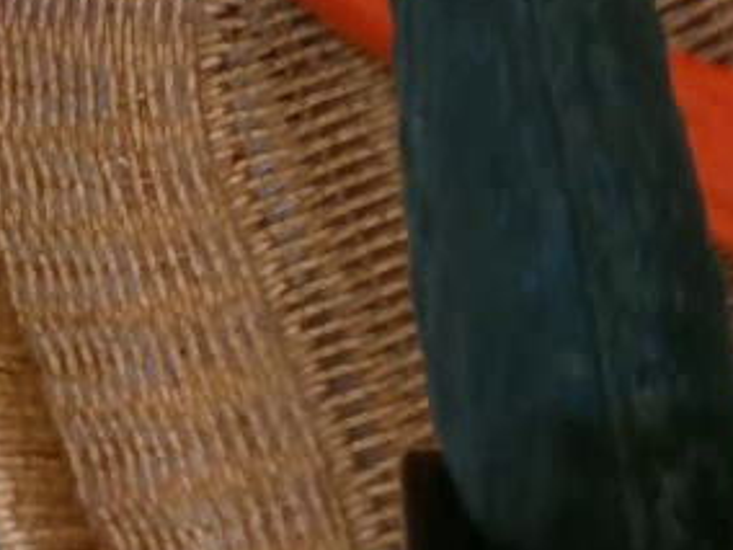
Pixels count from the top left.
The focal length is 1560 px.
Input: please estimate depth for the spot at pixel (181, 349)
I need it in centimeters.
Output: Approx. 35.6 cm.
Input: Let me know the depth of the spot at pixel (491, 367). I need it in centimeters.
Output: Approx. 15.5 cm.
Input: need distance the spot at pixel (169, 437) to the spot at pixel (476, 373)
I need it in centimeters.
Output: Approx. 19.8 cm.
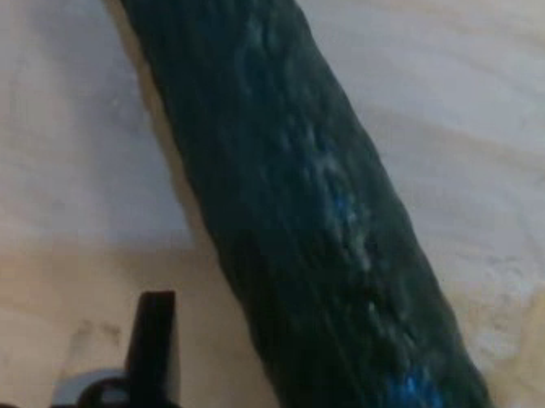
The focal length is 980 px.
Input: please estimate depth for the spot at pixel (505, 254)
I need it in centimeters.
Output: Approx. 23.2 cm.
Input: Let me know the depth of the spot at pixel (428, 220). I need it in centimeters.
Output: Approx. 23.3 cm.
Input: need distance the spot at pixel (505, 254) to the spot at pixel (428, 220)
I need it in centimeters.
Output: Approx. 1.9 cm.
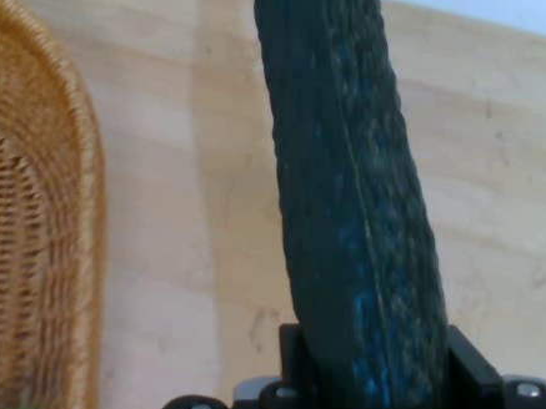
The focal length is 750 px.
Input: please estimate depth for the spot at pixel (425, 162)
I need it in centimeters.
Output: Approx. 39.0 cm.
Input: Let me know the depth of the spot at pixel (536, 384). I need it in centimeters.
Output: Approx. 14.0 cm.
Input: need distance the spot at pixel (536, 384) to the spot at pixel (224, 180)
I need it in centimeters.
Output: Approx. 27.0 cm.
